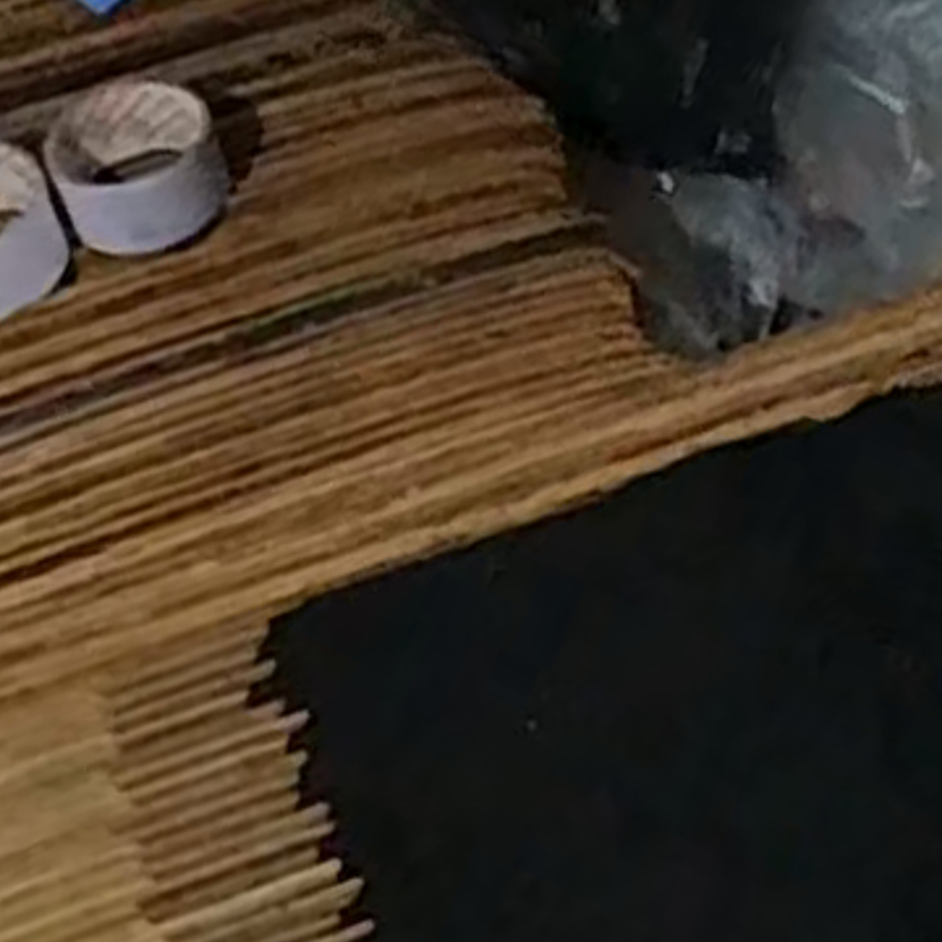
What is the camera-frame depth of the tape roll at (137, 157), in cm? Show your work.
Opposite edges: (45, 168), (228, 168)
Physical size across the view ≈ 9.5 cm
Size in the image = 228 - 45 = 183 px
Focal length ≈ 1770 px
Distance = focal length × physical size / size in the image = 1770 × 9.5 / 183 = 91.9 cm
